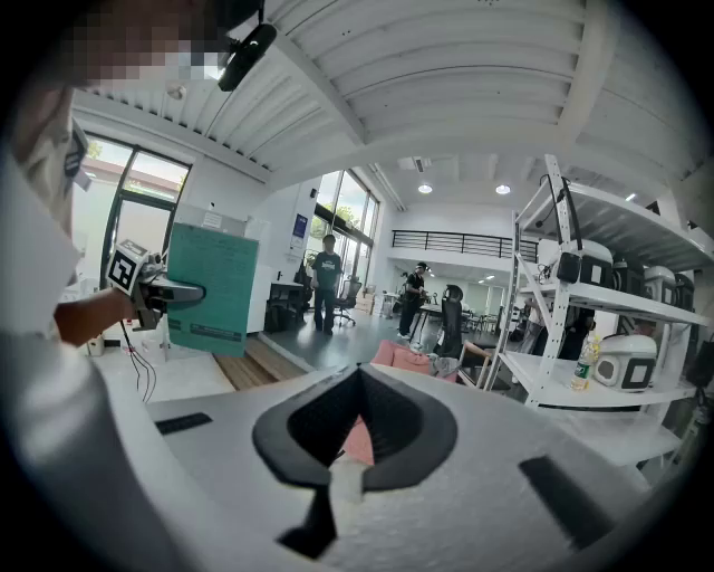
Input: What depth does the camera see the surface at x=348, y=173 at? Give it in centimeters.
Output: 491.0 cm
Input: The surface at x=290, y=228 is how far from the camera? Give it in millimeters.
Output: 3175 mm
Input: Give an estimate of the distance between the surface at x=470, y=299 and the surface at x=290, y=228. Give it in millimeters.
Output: 7720 mm
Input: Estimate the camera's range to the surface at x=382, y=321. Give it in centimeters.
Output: 482.4 cm
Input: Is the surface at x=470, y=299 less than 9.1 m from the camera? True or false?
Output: true
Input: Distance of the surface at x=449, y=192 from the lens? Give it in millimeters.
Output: 6149 mm
